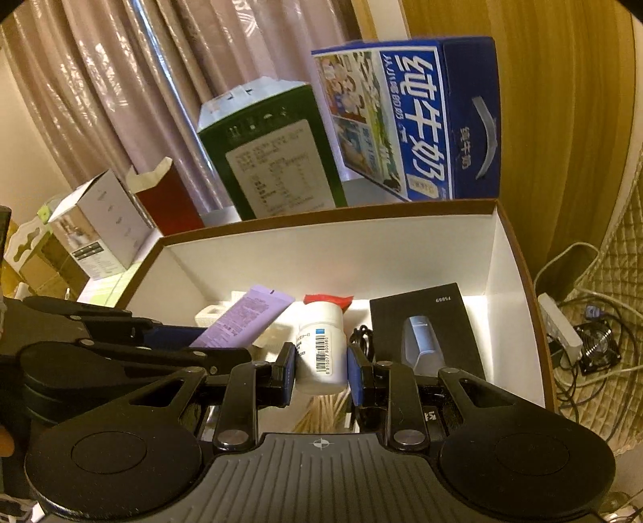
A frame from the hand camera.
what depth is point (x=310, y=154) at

0.309m

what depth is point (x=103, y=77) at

0.889m

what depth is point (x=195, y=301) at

0.355m

